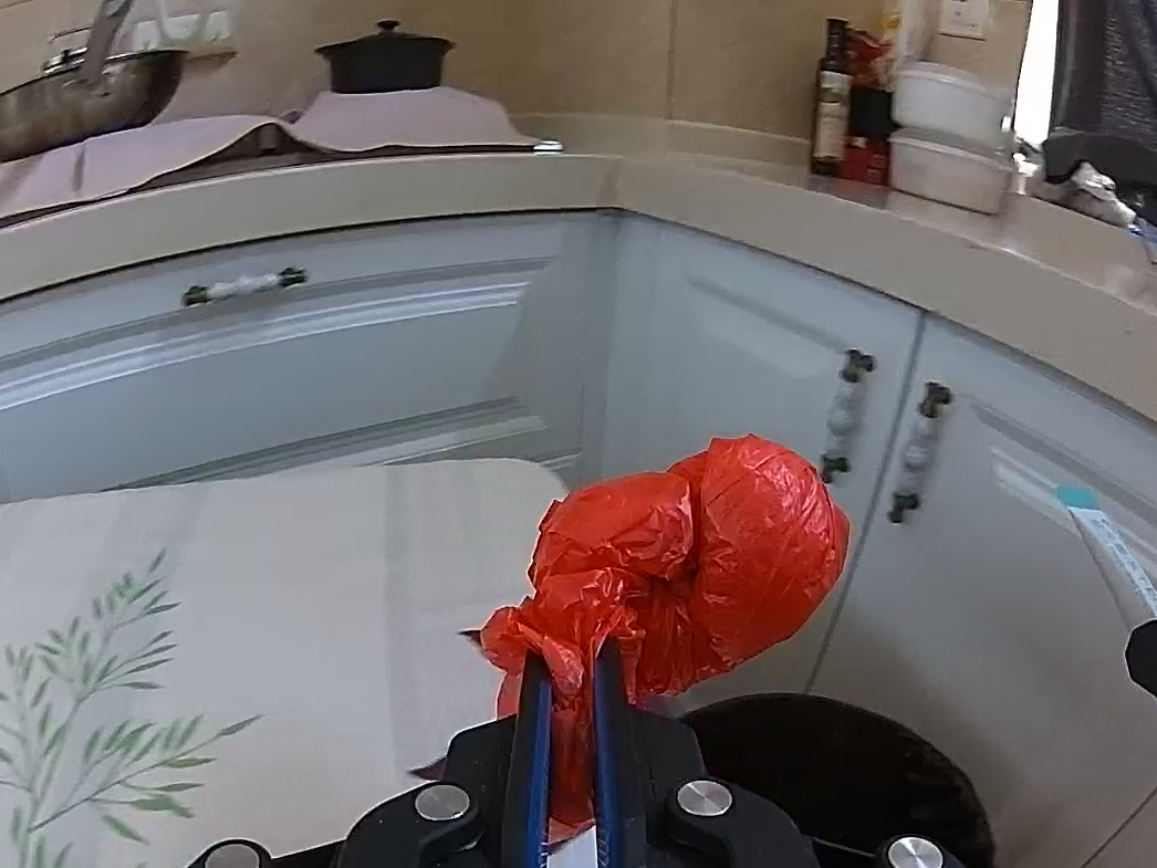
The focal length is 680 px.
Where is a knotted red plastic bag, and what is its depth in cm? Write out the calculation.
Position in the image: (689, 583)
Opposite edges: (547, 509), (706, 679)
Span in the image = √((706 - 547)² + (679 - 509)²) = 233 px
Actual span ≈ 4.6 cm
Distance = focal length × actual span / span in the image = 680 × 4.6 / 233 = 13.4 cm
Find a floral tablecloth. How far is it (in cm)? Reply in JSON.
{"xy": [42, 644], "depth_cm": 26.7}
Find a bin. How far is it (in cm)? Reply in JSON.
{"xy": [850, 765], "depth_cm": 49.6}
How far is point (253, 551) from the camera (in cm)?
35.0
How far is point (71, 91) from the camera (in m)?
0.482
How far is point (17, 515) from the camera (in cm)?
35.8
